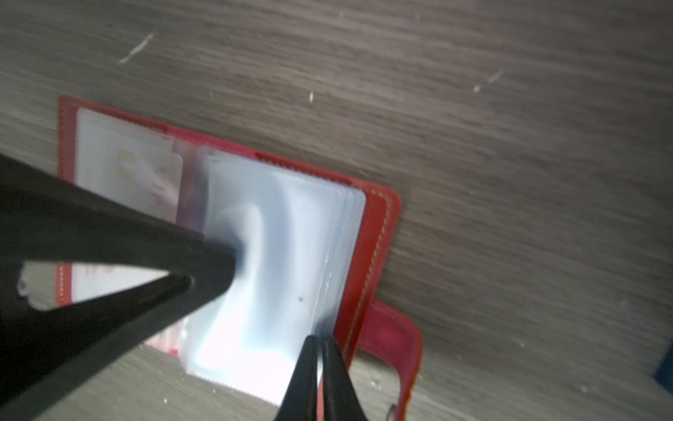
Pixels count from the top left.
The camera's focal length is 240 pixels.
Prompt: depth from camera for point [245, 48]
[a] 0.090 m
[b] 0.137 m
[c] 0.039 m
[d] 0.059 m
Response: a

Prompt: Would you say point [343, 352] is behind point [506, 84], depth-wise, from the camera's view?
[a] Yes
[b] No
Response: a

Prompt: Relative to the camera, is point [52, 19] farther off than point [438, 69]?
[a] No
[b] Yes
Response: b

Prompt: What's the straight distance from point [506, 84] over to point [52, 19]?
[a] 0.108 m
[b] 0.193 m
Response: b

